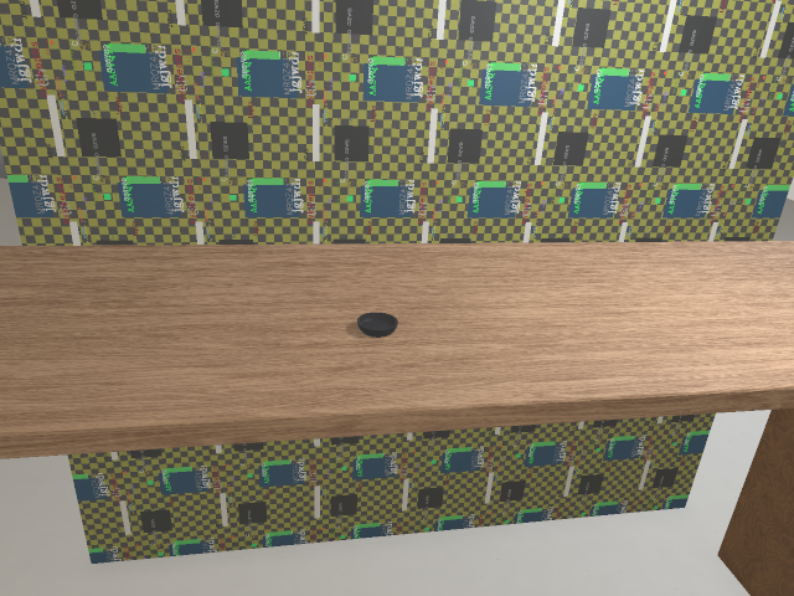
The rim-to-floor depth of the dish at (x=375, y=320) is 0.9 cm.
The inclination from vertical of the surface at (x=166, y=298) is 90°.
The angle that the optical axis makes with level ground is 24°.
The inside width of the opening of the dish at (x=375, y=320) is 4.8 cm.
